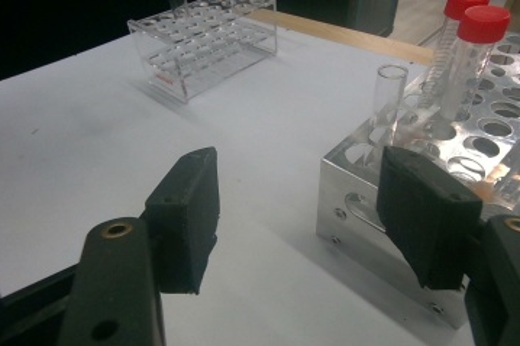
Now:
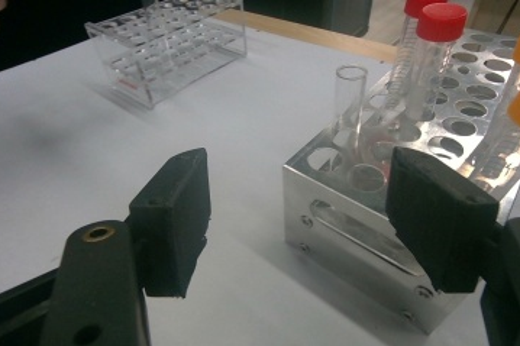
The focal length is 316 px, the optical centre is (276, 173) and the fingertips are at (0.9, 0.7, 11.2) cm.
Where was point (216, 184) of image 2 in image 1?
[249, 177]
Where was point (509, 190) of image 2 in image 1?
out of view
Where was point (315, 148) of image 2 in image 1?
[351, 143]
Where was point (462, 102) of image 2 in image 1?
[498, 103]
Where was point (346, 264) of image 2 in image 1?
[376, 256]
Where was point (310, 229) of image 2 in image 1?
[343, 222]
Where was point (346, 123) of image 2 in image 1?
[382, 121]
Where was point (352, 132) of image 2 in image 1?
[388, 129]
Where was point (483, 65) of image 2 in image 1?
[519, 68]
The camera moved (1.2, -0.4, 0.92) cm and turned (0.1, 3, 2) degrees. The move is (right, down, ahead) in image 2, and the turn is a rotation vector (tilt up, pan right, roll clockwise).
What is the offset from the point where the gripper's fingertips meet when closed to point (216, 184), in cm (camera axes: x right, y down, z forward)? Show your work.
Match in image 1: (249, 177)
Lens distortion: small
Without the rotation = (249, 177) rotated by (-0.1, -3, -2) degrees = (232, 179)
Parallax in x = 232 - 216 = 16 px
Pixels from centre = 232 - 276 = -44 px
Depth = (focal length * move right - pixels from centre * move ahead) / parallax = (316 * 1.2 - (-44) * 0.92) / 16 = (379.2 - (-40.48)) / 16 = 419.68 / 16 = 26.2 cm
Right of the camera = (x - centre x) * depth / focal length = (216 - 276) * 26.2 / 316 = -5.0 cm
Down from the camera = (y - centre y) * depth / focal length = (184 - 173) * 26.2 / 316 = 0.9 cm
Offset = (right, down, depth) - fingertips = (-5.0, 0.9, 26.2) - (0.9, 0.7, 11.2) = (-5.9, 0.2, 15.0) cm
Between the fingers? no
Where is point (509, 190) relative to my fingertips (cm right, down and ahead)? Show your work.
Match in image 1: out of view, so can't triangulate
Estimated depth ≈ 13.4 cm
Right of the camera = (x - centre x) * depth / focal length = (509 - 276) * 13.4 / 316 = 9.9 cm
Down from the camera = (y - centre y) * depth / focal length = (190 - 173) * 13.4 / 316 = 0.7 cm
Offset = (right, down, depth) - fingertips = (9.9, 0.7, 13.4) - (0.9, 0.7, 11.2) = (9.0, 0.0, 2.2) cm
Between the fingers? no
